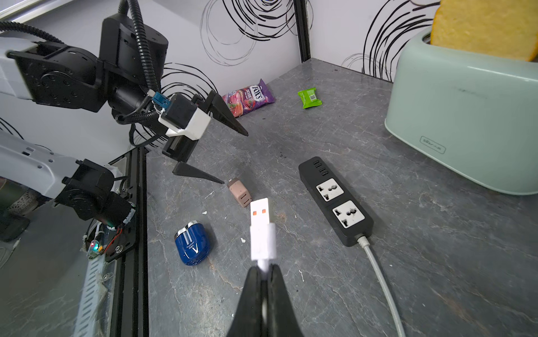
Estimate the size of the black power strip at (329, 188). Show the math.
Real size ≈ 15.6 cm
Edge pixels: (310, 159), (360, 235)
Size in pixels = √((360 − 310)² + (235 − 159)²) = 91 px
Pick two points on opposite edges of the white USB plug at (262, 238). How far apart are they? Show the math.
Real size ≈ 1.3 cm
Edge pixels: (250, 239), (275, 238)
Size in pixels = √((275 − 250)² + (239 − 238)²) = 25 px
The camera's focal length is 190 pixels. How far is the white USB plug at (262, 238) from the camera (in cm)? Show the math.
Depth = focal length × real size ÷ size in pixels = 190 × 1.3 ÷ 25 = 9.9 cm
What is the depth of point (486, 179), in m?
0.263
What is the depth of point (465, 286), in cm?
22.5
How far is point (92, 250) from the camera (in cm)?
40.5
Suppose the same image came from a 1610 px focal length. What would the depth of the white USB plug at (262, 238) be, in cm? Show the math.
Depth = focal length × real size ÷ size in pixels = 1610 × 1.3 ÷ 25 = 83.7 cm
